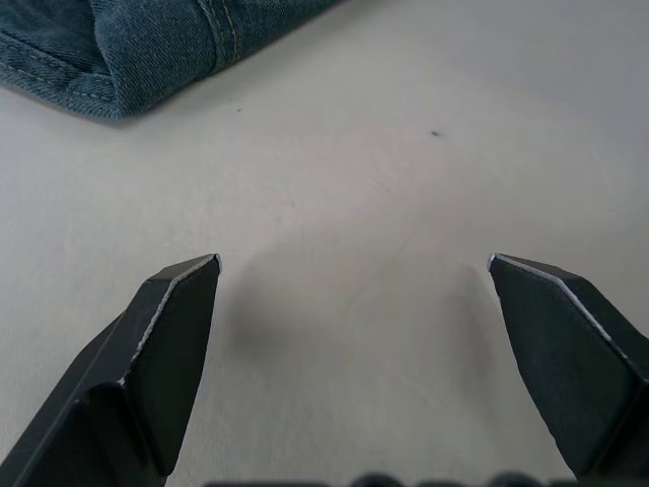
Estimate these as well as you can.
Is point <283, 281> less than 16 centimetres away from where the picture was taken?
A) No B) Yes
B)

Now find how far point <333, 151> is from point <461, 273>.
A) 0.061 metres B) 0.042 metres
A)

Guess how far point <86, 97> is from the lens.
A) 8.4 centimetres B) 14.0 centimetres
B)

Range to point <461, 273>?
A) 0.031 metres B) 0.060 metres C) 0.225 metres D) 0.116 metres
D)

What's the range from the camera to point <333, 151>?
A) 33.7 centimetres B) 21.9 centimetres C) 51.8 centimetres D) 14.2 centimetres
D)

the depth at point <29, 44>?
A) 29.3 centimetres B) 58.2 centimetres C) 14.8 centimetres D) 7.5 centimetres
C)

